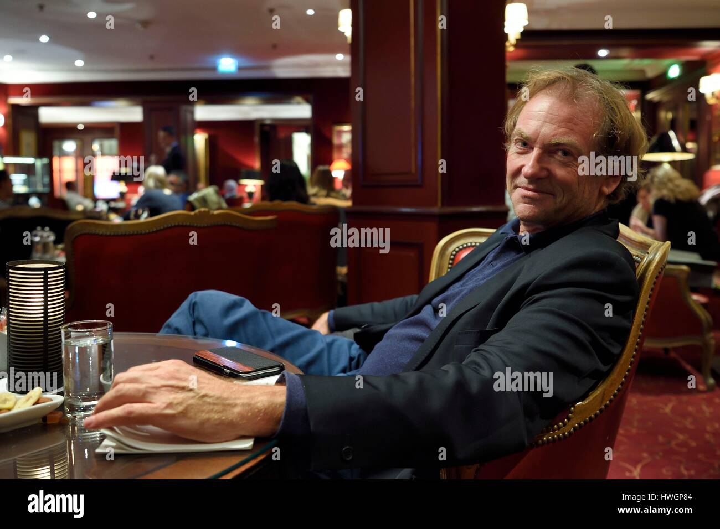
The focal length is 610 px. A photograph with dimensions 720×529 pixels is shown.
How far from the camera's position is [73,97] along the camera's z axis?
1114 centimetres

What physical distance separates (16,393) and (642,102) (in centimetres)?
1157

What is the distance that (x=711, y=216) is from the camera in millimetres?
6414

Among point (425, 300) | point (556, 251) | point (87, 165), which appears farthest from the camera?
point (87, 165)

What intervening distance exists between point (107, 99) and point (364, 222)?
8901mm

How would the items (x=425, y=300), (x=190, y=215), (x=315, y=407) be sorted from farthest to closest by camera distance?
1. (x=190, y=215)
2. (x=425, y=300)
3. (x=315, y=407)

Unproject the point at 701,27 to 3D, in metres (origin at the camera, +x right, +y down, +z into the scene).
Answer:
(4.14, -2.87, 7.42)

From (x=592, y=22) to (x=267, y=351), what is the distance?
24.2 feet

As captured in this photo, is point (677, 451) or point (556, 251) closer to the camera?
point (556, 251)

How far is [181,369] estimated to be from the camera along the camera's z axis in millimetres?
860

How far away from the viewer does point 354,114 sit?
3.84 metres

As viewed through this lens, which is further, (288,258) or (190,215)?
(288,258)

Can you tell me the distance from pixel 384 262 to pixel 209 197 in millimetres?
3022

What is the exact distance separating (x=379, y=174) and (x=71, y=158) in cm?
1632

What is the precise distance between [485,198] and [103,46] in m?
7.45

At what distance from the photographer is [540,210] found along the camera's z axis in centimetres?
136

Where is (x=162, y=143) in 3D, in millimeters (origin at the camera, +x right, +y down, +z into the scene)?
(-2902, -1778, 9000)

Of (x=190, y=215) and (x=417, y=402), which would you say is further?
(x=190, y=215)

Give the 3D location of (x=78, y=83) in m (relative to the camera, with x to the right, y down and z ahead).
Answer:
(-5.09, -3.27, 11.09)

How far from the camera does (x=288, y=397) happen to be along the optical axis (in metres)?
0.87

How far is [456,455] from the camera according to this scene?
908 mm

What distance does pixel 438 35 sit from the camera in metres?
3.44

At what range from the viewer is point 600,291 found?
1.08 meters
